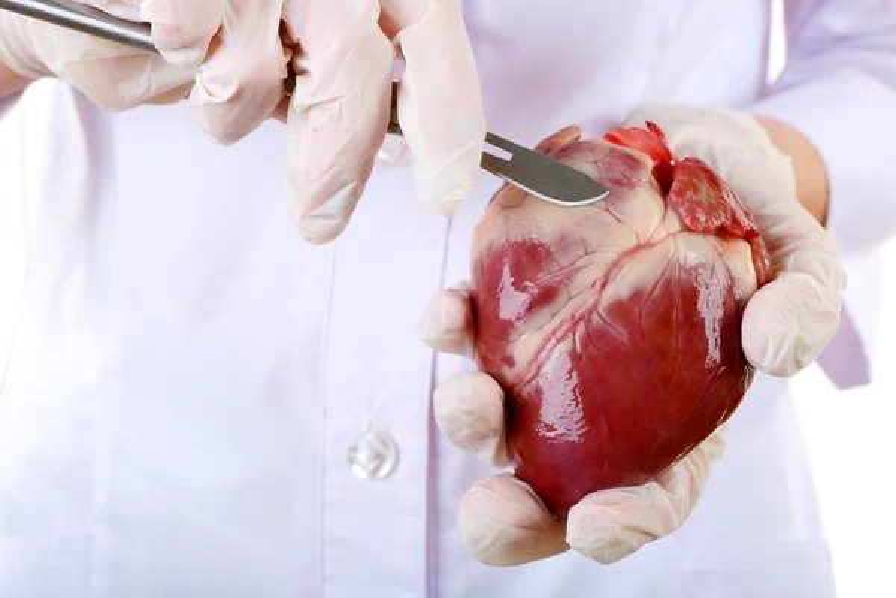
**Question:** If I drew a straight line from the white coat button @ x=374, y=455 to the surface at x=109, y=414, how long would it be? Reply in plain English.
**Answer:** Straight-line distance, the white coat button @ x=374, y=455 to the surface at x=109, y=414: 9.8 centimeters.

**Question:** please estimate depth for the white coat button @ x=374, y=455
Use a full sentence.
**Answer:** From the look of it, the white coat button @ x=374, y=455 is 45.9 centimeters from the camera.

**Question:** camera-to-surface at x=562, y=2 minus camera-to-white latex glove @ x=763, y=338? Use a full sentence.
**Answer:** From the camera, the surface at x=562, y=2 is more distant than the white latex glove @ x=763, y=338 by 9.6 centimeters.

